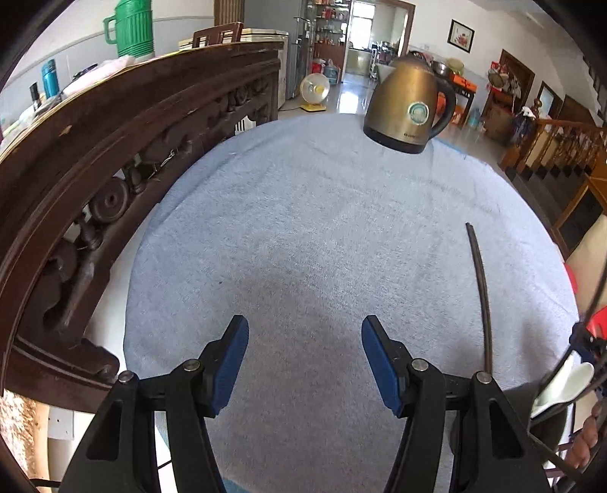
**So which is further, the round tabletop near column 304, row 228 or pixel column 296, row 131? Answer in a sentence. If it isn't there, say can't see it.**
Between the round tabletop near column 304, row 228 and pixel column 296, row 131, the one lying at greater depth is pixel column 296, row 131.

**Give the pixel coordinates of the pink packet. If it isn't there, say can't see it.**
can't see it

